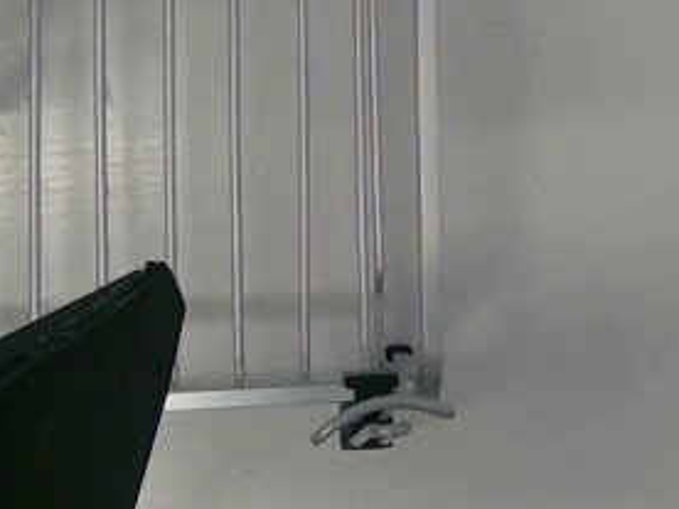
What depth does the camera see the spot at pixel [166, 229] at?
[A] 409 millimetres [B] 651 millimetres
[A] 409 millimetres
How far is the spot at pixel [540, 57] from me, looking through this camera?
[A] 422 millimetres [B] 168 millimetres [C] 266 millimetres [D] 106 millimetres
[A] 422 millimetres
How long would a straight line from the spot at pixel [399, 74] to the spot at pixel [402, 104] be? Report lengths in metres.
0.013 metres.
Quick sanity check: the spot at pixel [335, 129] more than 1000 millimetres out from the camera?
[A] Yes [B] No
[B] No
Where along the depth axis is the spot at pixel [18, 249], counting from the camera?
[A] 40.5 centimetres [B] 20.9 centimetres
[A] 40.5 centimetres
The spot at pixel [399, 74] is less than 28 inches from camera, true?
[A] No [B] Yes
[B] Yes
